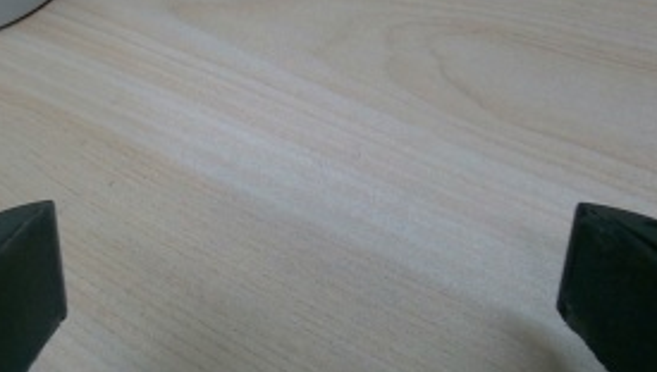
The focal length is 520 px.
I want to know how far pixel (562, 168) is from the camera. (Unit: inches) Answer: Depth: 5.1 inches.
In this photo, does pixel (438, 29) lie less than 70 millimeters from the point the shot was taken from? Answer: No
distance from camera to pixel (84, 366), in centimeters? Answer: Estimated at 10.7 centimeters.
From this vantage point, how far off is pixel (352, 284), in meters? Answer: Estimated at 0.115 meters.
